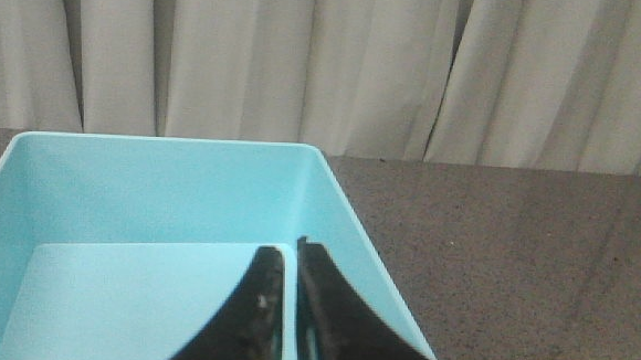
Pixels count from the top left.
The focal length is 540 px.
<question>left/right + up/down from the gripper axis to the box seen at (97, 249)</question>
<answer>15 cm left, 16 cm down</answer>
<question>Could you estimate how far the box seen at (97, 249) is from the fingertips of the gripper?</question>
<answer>37 cm</answer>
